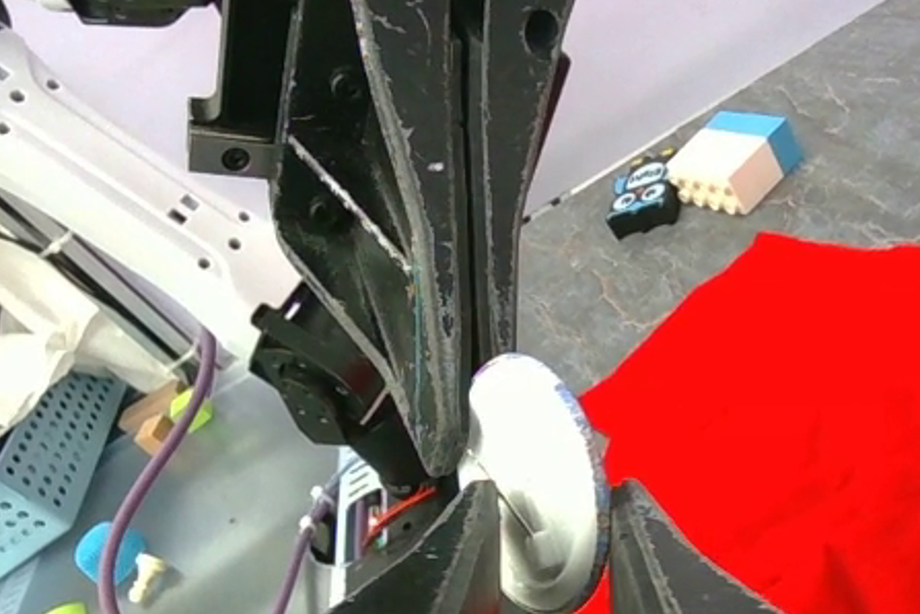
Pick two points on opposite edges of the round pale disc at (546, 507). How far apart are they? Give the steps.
Actual size ≈ 4.2 cm
Edges: (490, 363), (584, 602)
Size in the image = √((584 − 490)² + (602 − 363)²) = 257 px
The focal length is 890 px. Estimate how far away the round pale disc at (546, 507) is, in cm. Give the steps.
Distance from the camera = focal length × actual size ÷ size in the image = 890 × 4.2 ÷ 257 = 14.5 cm
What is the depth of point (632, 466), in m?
0.461
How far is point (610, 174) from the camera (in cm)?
69.9
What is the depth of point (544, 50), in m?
0.168
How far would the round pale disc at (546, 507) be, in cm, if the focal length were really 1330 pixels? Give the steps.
Distance from the camera = focal length × actual size ÷ size in the image = 1330 × 4.2 ÷ 257 = 21.7 cm
